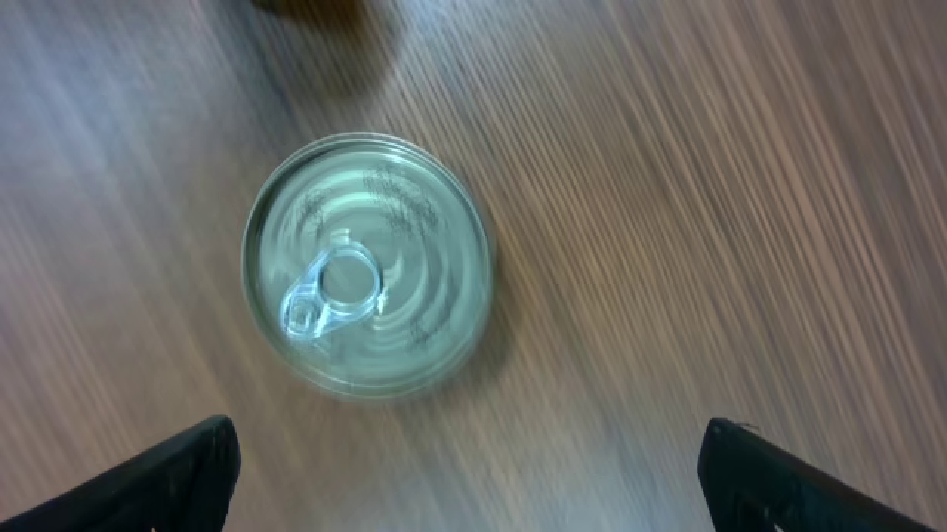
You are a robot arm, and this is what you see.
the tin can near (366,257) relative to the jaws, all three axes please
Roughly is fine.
30 mm to the left / 14 mm up / 57 mm forward
